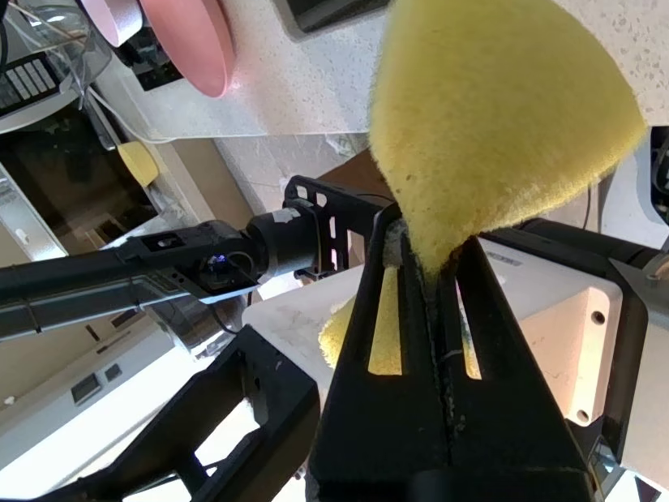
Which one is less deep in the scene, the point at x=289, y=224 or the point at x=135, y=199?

the point at x=289, y=224

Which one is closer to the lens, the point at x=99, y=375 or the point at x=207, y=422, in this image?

the point at x=207, y=422

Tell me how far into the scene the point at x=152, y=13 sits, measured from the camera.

0.713 meters

